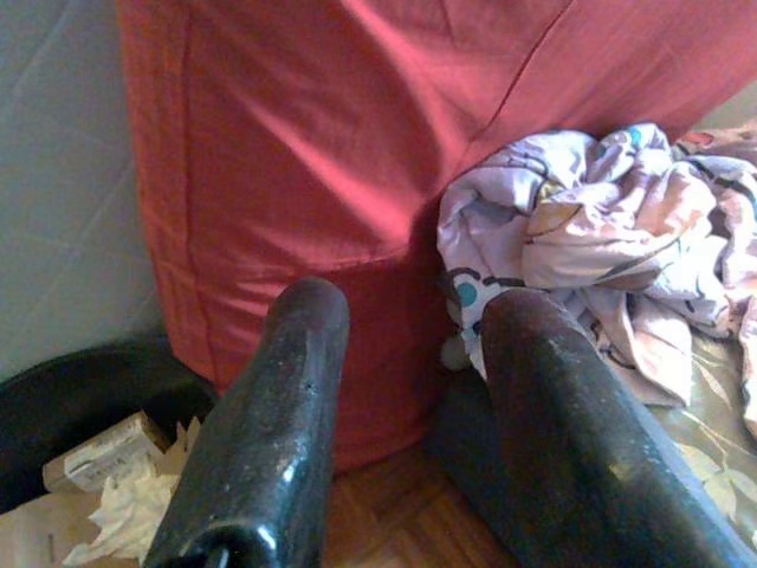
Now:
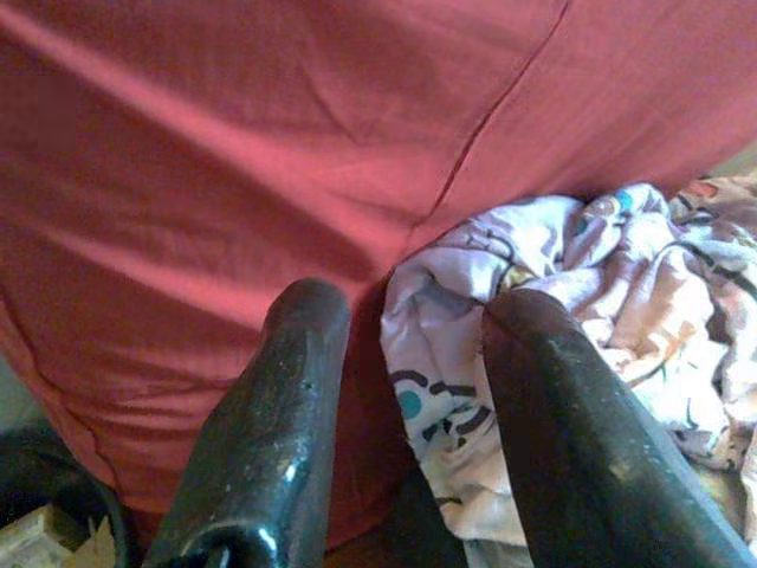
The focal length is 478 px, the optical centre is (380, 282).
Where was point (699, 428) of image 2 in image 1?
[705, 298]
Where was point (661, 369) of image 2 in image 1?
[677, 242]
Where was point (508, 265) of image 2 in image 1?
[543, 180]
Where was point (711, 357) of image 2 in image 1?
[713, 249]
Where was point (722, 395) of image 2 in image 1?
[722, 282]
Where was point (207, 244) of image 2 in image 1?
[343, 127]
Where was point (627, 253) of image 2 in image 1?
[641, 170]
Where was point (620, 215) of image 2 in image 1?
[632, 147]
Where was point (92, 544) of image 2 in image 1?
[181, 444]
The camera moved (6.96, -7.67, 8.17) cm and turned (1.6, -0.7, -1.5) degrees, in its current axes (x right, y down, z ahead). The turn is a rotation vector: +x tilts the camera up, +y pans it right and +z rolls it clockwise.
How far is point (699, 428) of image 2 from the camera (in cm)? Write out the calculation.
In image 1: (705, 298)
Lens distortion: small
Corrected for the turn = (705, 298) rotated by (-1.6, 0.7, 1.5) degrees = (713, 320)
Shift in y = 320 - 428 = -108 px
Pixels from centre = 320 - 282 = 38 px
Depth = (focal length * move down - pixels from centre * move ahead) / shift = (478 * (-7.67) - 38 * 8.17) / (-108) = (-3666.26 - 310.46) / (-108) = -3976.72 / (-108) = 36.8 cm
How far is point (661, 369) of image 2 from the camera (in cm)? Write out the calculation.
In image 1: (677, 242)
Lens distortion: small
Corrected for the turn = (677, 242) rotated by (-1.6, 0.7, 1.5) degrees = (685, 263)
Shift in y = 263 - 369 = -106 px
Pixels from centre = 263 - 282 = -19 px
Depth = (focal length * move down - pixels from centre * move ahead) / shift = (478 * (-7.67) - (-19) * 8.17) / (-106) = (-3666.26 - (-155.23)) / (-106) = -3511.03 / (-106) = 33.1 cm
